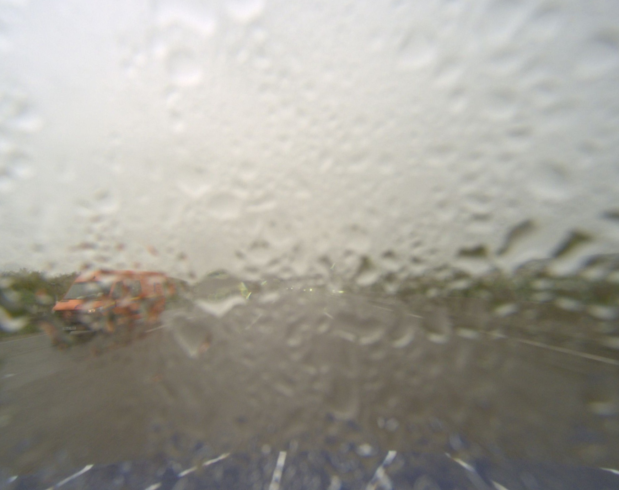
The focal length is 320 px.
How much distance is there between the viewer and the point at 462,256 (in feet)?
9.29

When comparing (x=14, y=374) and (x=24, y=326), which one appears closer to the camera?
(x=14, y=374)

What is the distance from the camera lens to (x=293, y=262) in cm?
344

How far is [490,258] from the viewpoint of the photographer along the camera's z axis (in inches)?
111

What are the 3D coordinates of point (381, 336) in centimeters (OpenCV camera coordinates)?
(223, 293, 1023)

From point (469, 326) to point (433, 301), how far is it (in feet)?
11.8

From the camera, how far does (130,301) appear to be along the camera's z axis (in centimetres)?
1328

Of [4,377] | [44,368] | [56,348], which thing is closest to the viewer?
[4,377]

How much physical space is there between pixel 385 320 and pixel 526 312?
5.78 metres

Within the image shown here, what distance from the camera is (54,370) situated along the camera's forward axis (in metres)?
6.40

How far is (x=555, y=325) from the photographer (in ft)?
28.3

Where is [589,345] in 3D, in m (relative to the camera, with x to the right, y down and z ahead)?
(6.17, 2.27, 7.49)

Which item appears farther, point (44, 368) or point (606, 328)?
point (606, 328)

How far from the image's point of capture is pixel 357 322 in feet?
45.4

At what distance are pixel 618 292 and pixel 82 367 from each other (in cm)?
1224

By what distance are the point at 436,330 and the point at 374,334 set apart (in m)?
2.31

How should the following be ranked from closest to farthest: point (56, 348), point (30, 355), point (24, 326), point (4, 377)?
point (4, 377) < point (30, 355) < point (56, 348) < point (24, 326)

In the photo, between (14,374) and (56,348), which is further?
(56,348)

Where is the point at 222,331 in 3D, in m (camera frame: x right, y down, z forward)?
(-3.37, 3.30, 11.73)

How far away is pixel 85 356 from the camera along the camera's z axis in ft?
25.8

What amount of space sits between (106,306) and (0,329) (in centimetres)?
475

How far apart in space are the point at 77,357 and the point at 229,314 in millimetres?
11345

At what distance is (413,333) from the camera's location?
419 inches
